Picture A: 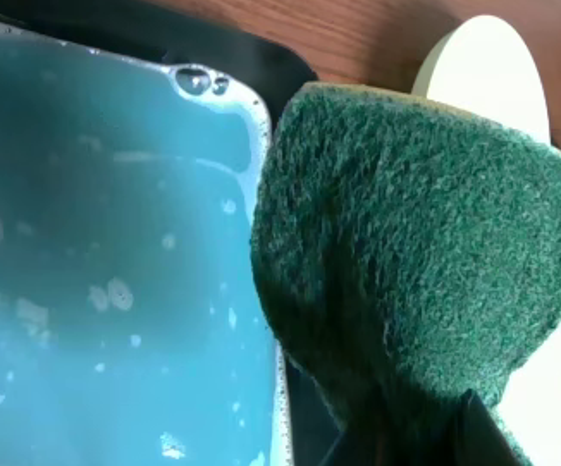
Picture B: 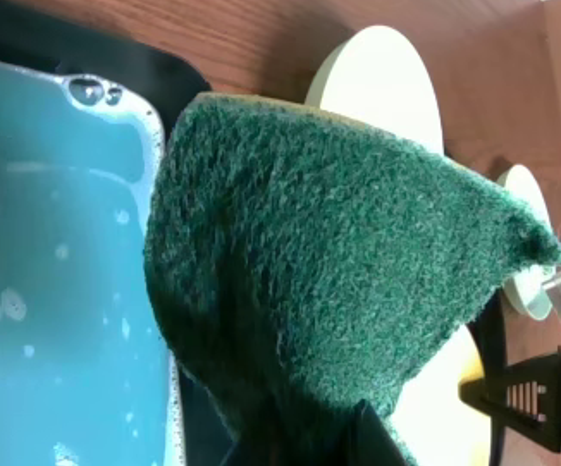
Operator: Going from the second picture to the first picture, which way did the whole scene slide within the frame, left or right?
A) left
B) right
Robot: B) right
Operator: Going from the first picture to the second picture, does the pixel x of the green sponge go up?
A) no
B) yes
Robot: A) no
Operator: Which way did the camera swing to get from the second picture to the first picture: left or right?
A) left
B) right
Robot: A) left
